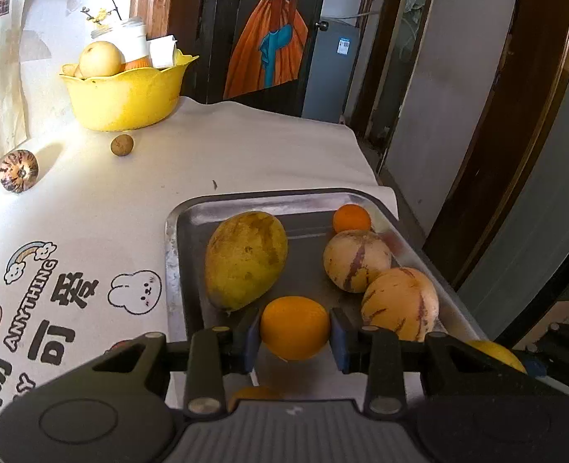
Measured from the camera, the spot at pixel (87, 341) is 158 mm away.
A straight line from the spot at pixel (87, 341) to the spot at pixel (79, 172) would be 228 mm long.
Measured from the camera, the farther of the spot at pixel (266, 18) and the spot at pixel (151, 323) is the spot at pixel (266, 18).
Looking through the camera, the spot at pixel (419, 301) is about 162 mm away.
